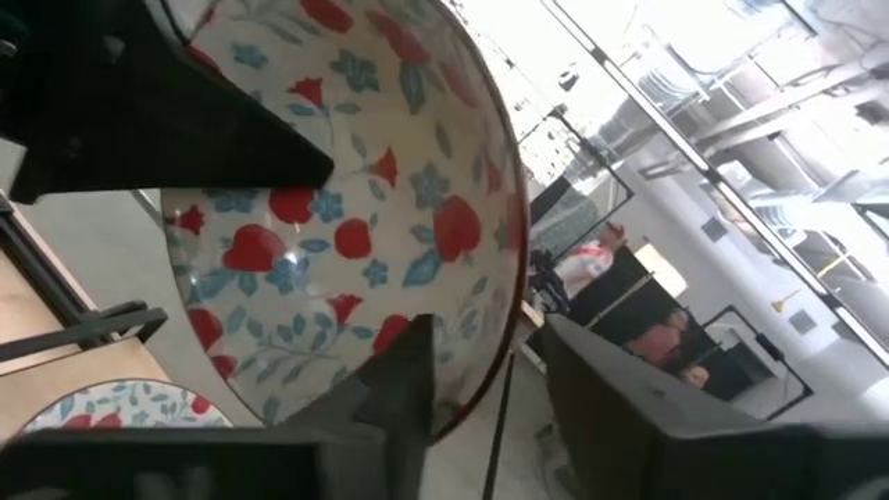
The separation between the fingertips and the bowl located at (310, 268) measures 7.3cm.
